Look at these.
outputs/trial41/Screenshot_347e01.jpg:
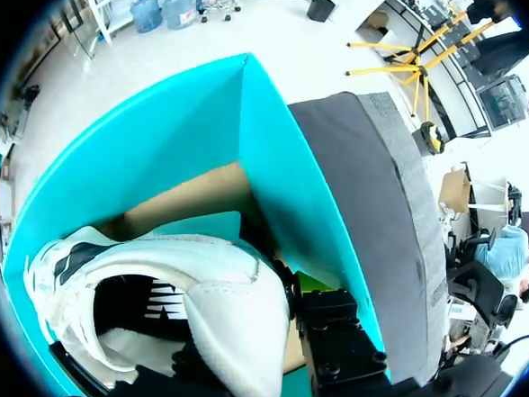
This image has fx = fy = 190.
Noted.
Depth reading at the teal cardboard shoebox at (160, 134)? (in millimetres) About 90 mm from the camera.
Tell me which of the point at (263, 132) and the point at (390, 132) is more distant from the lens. The point at (390, 132).
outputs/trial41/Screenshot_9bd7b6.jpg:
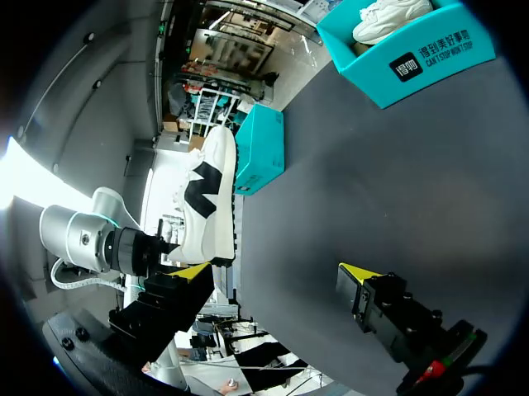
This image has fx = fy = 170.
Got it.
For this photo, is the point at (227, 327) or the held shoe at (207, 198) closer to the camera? The held shoe at (207, 198), by the look of it.
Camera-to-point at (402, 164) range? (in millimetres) Close to 252 mm.
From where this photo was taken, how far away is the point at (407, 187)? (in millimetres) The depth is 241 mm.
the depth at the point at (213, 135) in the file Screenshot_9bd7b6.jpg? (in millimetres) Around 315 mm.
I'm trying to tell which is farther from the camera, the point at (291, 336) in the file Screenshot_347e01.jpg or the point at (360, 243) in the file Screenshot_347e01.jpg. The more distant is the point at (360, 243) in the file Screenshot_347e01.jpg.
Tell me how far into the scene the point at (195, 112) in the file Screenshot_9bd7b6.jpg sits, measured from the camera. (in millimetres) Maybe 3262 mm.
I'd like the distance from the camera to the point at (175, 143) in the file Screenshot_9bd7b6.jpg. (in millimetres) About 4422 mm.
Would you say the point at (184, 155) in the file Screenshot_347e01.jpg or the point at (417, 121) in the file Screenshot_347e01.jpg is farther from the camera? The point at (417, 121) in the file Screenshot_347e01.jpg is the farther one.
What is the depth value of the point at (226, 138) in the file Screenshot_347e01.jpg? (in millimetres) Maybe 135 mm.
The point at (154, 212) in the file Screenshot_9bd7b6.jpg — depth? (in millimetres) It's 3975 mm away.
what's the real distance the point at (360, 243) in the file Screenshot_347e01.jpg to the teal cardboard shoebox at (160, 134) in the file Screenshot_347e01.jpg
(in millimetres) Somewhere around 242 mm.
